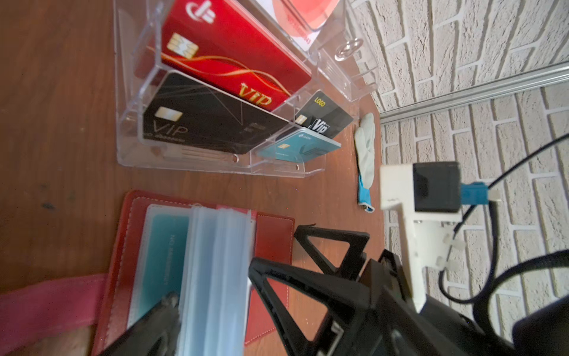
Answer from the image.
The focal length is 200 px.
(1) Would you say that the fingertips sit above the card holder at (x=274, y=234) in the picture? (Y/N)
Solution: N.
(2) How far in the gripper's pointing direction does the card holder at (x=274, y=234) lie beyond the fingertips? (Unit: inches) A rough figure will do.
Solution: Approximately 4 in.
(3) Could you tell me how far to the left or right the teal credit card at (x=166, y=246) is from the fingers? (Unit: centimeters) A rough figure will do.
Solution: Left: 7 cm.
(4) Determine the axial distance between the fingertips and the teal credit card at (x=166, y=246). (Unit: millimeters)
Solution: Approximately 34 mm.
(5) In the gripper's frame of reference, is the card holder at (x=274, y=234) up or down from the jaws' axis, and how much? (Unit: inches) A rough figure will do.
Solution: Down: 2 in.
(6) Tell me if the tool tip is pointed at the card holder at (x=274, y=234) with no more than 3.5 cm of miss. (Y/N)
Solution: N.
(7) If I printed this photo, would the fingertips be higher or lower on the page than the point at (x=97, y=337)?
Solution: Higher.
